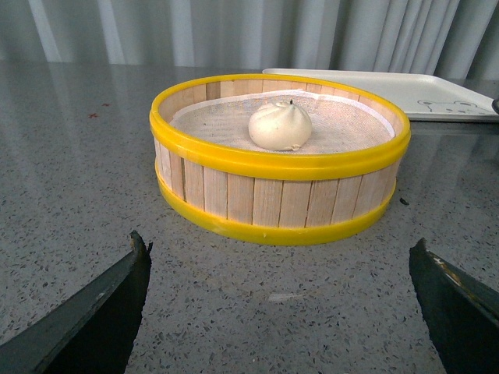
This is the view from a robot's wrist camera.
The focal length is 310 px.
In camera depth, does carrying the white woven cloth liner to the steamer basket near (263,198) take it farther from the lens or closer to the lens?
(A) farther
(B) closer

B

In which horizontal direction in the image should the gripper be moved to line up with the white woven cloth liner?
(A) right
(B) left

A

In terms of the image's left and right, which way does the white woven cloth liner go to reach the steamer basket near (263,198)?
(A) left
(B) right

A

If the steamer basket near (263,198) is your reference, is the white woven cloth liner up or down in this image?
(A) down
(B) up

B

